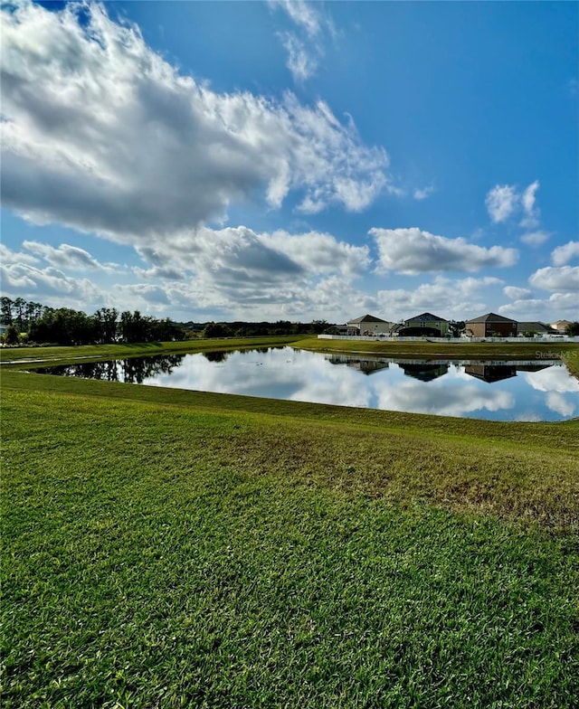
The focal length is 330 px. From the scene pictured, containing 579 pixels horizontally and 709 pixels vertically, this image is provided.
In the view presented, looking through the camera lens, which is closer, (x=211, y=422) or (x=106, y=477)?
(x=106, y=477)

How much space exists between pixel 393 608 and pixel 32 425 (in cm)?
786

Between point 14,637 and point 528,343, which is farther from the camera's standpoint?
point 528,343

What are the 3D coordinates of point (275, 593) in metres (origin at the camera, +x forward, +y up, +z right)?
(2.57, -1.86, -0.11)

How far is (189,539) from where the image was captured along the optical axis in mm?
3223

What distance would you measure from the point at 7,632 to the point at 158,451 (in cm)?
345

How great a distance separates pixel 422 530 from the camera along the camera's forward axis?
3367 millimetres

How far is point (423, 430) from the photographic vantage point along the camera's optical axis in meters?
10.5

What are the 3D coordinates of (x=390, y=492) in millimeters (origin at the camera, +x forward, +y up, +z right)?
(4164, -1736, 1269)

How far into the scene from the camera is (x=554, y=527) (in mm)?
3428

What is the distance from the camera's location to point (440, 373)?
26469mm

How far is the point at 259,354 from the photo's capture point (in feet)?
155

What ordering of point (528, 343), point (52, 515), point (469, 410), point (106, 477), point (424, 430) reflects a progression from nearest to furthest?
point (52, 515), point (106, 477), point (424, 430), point (469, 410), point (528, 343)

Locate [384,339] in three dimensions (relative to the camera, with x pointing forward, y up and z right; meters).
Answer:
(53.69, 2.42, 15.49)

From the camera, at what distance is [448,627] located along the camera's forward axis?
2.32m

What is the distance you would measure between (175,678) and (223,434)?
15.5 ft

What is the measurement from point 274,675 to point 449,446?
19.6 feet

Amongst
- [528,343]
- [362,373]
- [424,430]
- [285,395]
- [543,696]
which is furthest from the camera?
[528,343]

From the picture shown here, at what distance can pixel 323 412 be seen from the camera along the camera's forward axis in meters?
13.1

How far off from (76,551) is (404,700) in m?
2.88

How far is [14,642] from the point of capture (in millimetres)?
2188

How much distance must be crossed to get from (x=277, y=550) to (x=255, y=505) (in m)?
0.85

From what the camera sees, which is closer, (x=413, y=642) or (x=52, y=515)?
(x=413, y=642)
